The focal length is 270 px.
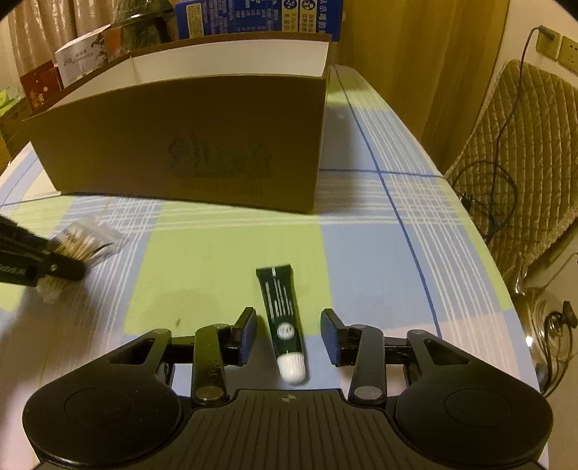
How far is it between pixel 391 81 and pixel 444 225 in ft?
1.836

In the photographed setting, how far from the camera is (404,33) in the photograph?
456mm

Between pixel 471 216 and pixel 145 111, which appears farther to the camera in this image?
pixel 471 216

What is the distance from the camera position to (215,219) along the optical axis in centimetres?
22.5

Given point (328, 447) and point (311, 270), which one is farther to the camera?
point (311, 270)

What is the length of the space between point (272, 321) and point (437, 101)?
0.797 m

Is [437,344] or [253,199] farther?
[253,199]

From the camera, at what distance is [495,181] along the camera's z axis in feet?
1.774

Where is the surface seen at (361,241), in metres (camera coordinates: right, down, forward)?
(0.059, -0.007, 0.212)

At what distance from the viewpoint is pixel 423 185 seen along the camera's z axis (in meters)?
0.263

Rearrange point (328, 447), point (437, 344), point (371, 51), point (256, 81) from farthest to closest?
point (371, 51)
point (256, 81)
point (437, 344)
point (328, 447)

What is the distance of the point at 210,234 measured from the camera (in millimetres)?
215

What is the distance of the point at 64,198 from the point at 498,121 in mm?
916

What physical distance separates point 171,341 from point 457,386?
0.295 ft

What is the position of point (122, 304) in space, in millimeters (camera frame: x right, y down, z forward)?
(-123, 40, 171)

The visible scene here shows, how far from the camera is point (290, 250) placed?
206 mm

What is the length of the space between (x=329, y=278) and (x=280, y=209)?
0.251ft

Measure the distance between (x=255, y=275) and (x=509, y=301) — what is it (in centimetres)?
21.7

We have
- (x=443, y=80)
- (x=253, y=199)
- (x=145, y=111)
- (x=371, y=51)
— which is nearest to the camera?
(x=145, y=111)

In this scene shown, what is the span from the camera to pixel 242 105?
15.5 centimetres

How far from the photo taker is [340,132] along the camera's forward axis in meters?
0.319

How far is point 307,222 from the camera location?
22.4 cm

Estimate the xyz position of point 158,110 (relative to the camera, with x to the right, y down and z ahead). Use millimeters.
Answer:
(-94, -102, 162)
